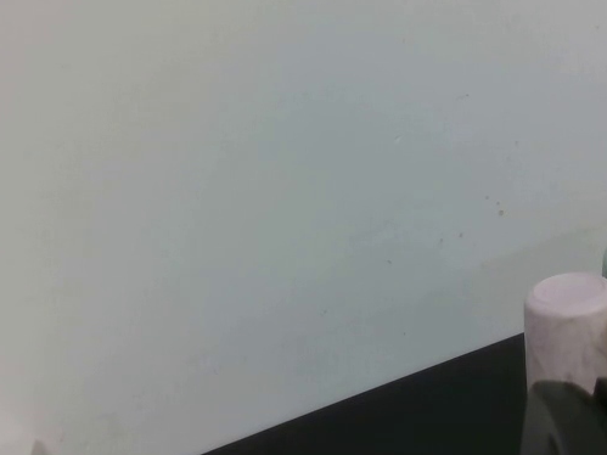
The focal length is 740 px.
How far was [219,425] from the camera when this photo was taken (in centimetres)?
76.4

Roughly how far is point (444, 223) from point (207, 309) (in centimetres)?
25.1

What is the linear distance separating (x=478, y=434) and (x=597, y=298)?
0.739 ft

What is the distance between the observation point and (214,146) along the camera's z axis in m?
0.673

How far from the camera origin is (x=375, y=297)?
2.467 ft

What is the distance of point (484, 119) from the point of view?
0.713m

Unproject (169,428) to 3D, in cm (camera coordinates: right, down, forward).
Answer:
(-13.7, 20.7, 75.6)

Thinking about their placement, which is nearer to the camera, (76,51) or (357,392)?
(76,51)

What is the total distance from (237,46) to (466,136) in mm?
234

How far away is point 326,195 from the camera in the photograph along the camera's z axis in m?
0.707

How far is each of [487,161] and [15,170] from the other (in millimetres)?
437

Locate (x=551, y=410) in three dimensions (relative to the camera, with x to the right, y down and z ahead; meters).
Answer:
(0.034, 0.025, 0.103)

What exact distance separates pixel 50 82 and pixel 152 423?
350 millimetres

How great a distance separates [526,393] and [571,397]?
63.1 centimetres

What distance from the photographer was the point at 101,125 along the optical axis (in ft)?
2.131

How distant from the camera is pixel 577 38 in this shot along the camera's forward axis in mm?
704

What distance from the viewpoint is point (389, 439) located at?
691 millimetres

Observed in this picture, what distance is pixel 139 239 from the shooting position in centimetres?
68.8

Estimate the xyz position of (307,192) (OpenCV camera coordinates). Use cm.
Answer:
(0.3, -3.3, 70.3)
